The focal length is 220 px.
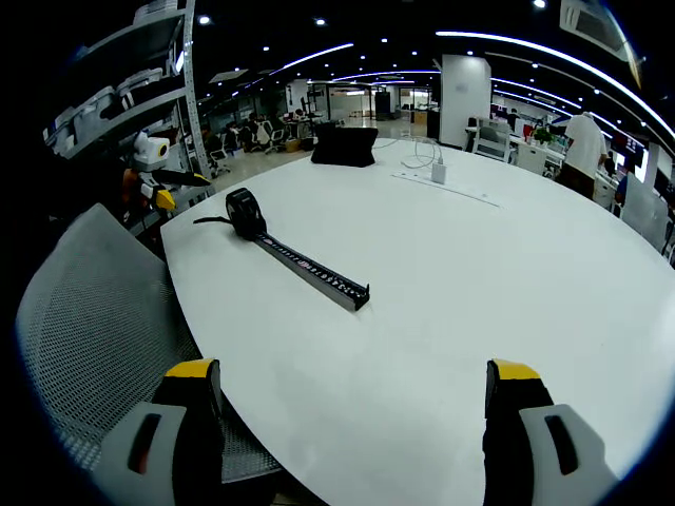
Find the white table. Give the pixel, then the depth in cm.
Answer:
(506, 274), 26.2 cm

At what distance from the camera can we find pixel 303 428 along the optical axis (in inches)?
5.75

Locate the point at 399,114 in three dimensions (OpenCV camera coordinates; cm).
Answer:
(150.5, -412.7, 528.8)

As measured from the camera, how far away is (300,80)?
187.66 inches

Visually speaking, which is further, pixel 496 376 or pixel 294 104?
pixel 294 104

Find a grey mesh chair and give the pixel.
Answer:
(95, 327)

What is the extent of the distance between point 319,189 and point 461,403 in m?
0.52

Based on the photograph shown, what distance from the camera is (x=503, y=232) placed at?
34.3cm

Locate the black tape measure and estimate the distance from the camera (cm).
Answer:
(245, 212), 35.1 cm

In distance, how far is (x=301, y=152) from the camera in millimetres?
4153

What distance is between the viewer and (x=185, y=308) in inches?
10.17

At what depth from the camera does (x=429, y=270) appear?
11.18 inches

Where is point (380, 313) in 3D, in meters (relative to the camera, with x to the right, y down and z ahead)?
(0.037, 0.059, 0.238)

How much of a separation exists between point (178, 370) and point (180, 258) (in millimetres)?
380

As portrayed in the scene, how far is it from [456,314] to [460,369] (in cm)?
6.8

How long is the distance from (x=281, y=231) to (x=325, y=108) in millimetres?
6198

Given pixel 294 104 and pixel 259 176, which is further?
pixel 294 104

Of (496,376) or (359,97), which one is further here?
(359,97)

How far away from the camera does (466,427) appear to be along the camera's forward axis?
12.9cm

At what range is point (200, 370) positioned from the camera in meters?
0.08
